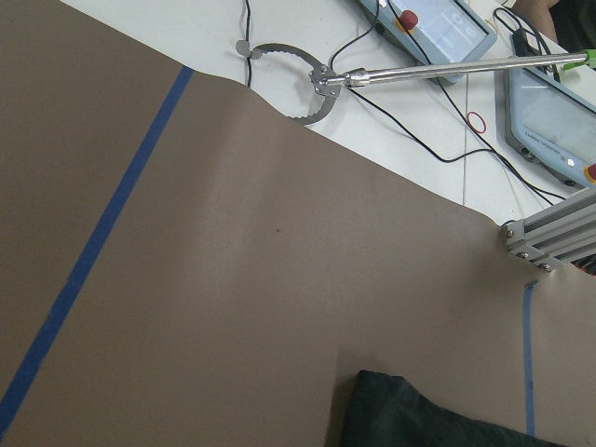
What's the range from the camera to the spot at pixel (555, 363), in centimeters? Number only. 43.5
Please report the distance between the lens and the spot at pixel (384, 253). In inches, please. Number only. 15.6
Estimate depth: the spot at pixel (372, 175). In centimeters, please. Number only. 42.7
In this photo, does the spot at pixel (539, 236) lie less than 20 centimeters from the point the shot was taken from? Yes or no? no
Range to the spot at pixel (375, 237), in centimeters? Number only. 39.9
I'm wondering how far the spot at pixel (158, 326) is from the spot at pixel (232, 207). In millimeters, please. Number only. 109
